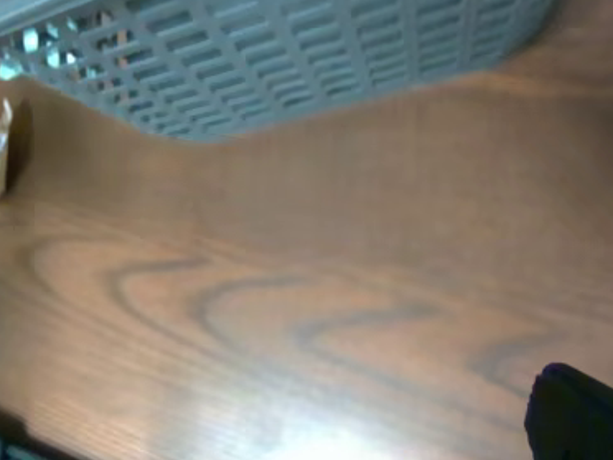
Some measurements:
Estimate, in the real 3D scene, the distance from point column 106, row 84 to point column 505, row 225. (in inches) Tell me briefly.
Just about 12.2 inches.
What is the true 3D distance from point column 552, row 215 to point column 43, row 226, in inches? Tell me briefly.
Best guess: 18.5 inches.
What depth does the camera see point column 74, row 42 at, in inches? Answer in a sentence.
The depth is 11.0 inches.
